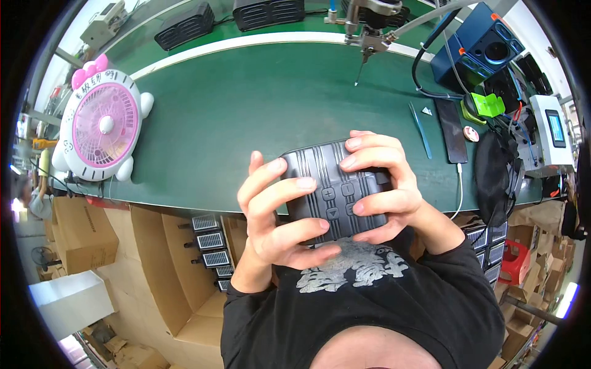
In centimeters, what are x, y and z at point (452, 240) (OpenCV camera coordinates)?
(25.9, 9.7, 24.0)

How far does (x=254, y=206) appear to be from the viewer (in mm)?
136

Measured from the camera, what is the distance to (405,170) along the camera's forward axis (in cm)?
14.6

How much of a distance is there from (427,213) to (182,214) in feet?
3.167

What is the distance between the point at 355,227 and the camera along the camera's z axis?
157 mm

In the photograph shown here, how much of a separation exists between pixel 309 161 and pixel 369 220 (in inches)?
2.88

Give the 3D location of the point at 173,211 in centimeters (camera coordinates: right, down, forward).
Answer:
(-60.9, 12.9, 73.9)

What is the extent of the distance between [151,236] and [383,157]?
81.4 centimetres

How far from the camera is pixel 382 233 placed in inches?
6.52

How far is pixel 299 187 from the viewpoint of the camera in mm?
127

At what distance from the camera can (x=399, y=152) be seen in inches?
5.70

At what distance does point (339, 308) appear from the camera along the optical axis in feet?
0.671

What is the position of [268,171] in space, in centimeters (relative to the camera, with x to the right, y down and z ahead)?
(-2.4, -0.9, 13.2)

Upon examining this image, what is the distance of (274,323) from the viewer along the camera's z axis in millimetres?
206

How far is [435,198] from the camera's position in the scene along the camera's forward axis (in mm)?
330

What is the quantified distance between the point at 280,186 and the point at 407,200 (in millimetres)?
99

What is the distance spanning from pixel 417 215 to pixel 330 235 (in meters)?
0.153

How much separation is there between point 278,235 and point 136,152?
0.491 m
